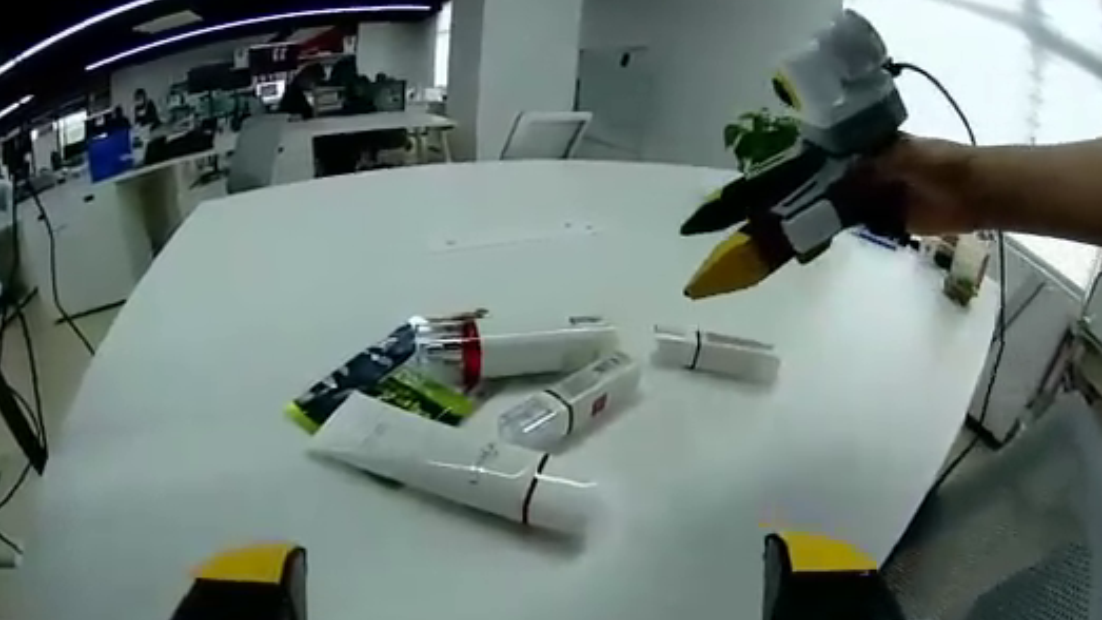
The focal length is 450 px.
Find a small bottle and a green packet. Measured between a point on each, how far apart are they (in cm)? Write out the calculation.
Small bottle: pixel (477, 346), depth ≈ 33.2 cm
Green packet: pixel (380, 374), depth ≈ 34.2 cm
Difference in the image plane ≈ 8.4 cm
Depth difference = 34.2 - 33.2 = 1.0 cm
Distance = √(difference in the image plane² + depth difference²) = √(8.4² + 1.0²) = 8.5 cm
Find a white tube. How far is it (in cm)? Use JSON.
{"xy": [483, 473], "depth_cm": 24.1}
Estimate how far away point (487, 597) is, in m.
0.202
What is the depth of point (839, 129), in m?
0.182
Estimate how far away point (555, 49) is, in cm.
261.3
